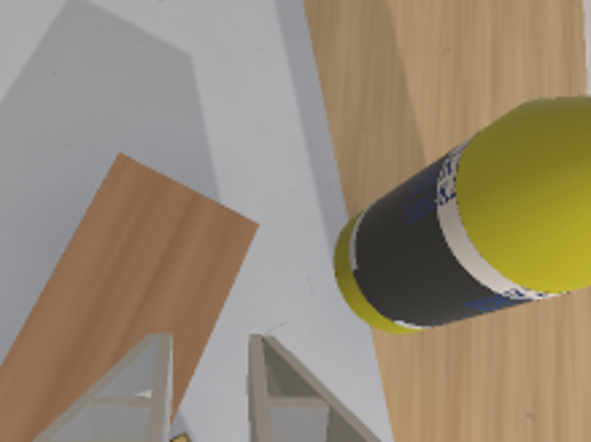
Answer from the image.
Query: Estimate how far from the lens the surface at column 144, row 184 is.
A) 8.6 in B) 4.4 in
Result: A
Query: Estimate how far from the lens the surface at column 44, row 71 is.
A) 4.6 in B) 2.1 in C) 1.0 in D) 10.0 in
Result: D
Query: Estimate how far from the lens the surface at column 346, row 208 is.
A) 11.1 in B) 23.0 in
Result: A
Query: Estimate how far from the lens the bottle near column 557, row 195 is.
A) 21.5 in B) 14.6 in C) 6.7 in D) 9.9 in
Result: C
